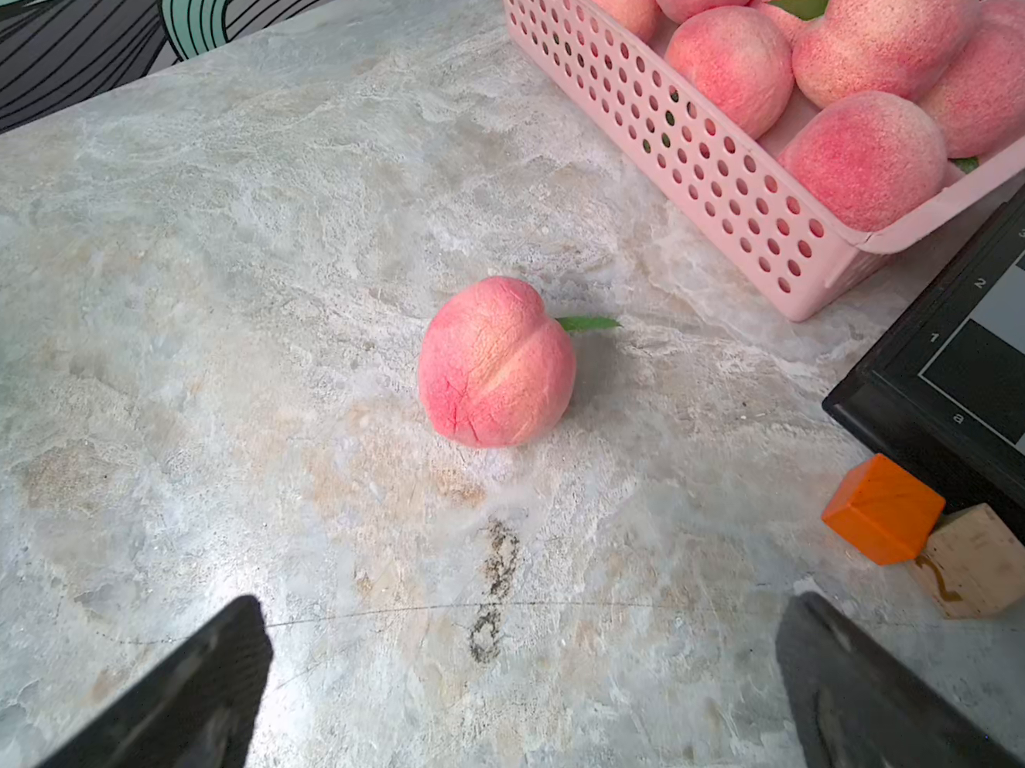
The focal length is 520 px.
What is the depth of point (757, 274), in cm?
29.0
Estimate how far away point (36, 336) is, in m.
0.34
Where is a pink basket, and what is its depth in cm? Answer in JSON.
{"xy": [671, 134], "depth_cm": 30.0}
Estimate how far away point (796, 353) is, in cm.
28.2
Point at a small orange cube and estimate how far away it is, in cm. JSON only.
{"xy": [883, 509], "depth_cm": 21.7}
